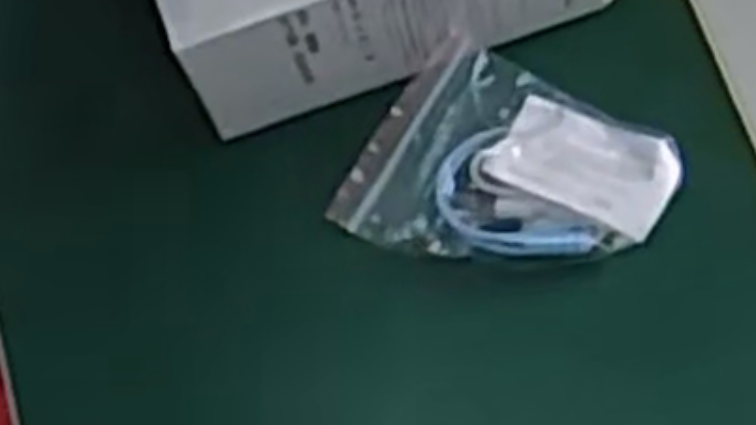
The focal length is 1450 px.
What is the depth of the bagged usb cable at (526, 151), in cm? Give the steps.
Edges: (384, 117), (646, 241)
Physical size ~ 11.3 cm
Size in pixels = sqrt((646 - 384)**2 + (241 - 117)**2) = 290 px
Distance from the camera = focal length * physical size / size in pixels = 1450 * 11.3 / 290 = 56.5 cm
